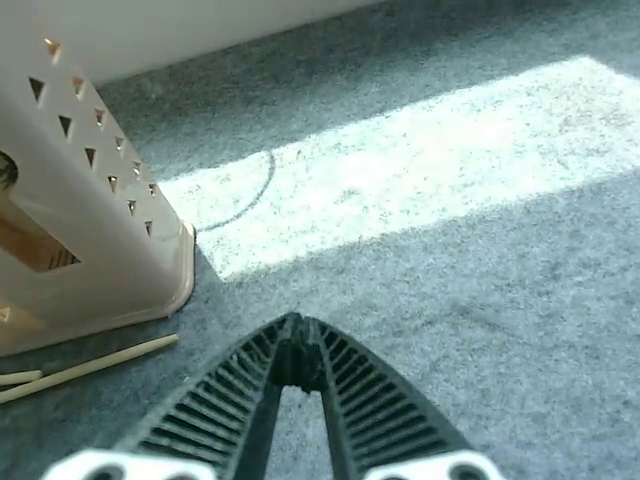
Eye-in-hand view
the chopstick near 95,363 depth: 22.9 cm.
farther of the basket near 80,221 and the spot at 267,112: The spot at 267,112.
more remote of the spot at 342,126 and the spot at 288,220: The spot at 342,126.
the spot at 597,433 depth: 17.8 cm.
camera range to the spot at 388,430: 8.4 cm.
